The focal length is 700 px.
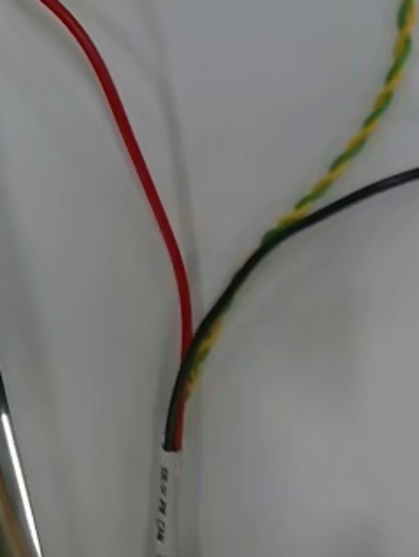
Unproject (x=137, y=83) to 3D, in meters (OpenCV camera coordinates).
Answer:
(-0.012, -0.033, 0.116)

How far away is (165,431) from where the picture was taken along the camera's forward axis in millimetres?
131

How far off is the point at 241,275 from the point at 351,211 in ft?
0.074

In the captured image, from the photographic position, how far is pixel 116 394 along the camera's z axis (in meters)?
0.134

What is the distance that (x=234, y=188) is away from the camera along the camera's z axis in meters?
0.120

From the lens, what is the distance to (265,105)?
115mm

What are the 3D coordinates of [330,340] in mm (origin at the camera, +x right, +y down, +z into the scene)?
(22, 11, 126)

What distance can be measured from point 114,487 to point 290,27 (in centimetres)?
9.3

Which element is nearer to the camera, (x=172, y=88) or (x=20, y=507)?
(x=172, y=88)

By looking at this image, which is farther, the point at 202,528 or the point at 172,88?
the point at 202,528

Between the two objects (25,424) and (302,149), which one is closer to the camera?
(302,149)

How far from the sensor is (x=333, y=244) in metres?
0.121

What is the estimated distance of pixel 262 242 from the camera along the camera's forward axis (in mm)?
122

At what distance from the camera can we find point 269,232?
122mm

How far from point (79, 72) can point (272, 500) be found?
0.289 ft

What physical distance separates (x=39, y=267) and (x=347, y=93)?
2.46 inches

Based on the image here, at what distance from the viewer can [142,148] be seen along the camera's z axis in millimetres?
119
